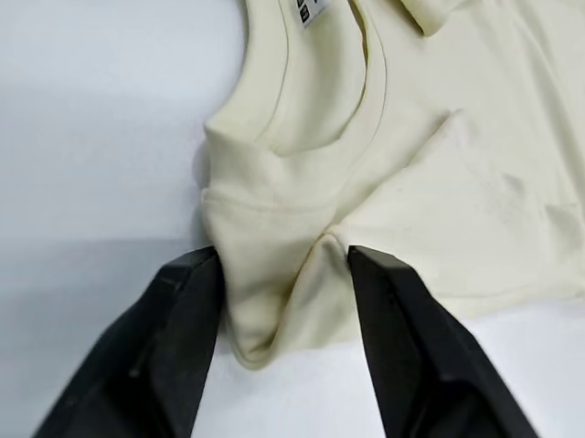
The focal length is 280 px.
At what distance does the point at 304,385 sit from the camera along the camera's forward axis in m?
0.105

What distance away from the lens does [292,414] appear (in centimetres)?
10.2

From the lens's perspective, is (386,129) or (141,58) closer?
(141,58)

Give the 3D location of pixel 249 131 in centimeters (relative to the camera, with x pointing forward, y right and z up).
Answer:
(9.8, -1.5, 3.6)

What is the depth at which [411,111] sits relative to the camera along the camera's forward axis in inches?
5.52

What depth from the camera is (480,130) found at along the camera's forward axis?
163 mm

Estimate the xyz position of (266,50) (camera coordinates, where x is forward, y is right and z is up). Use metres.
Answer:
(0.111, -0.010, 0.074)

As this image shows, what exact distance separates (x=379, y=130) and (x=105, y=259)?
4.73 inches

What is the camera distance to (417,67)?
0.147 metres

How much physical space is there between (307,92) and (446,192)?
86 mm

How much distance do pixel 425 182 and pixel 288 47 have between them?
0.283 ft

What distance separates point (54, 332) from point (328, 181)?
0.321 feet

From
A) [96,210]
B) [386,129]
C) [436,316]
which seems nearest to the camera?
[436,316]

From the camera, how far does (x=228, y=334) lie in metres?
0.094

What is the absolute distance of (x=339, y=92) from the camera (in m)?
0.115

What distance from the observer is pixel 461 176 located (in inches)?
5.82

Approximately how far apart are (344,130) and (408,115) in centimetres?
4.8

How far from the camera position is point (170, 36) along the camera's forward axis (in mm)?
100

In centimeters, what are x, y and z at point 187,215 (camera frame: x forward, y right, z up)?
(9.6, -3.6, 0.7)

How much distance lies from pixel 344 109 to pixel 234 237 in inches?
2.83

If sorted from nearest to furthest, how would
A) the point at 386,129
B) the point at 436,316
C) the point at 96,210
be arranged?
the point at 436,316 → the point at 96,210 → the point at 386,129

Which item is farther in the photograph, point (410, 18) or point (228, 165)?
point (410, 18)

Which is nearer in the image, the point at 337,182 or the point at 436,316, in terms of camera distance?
the point at 436,316
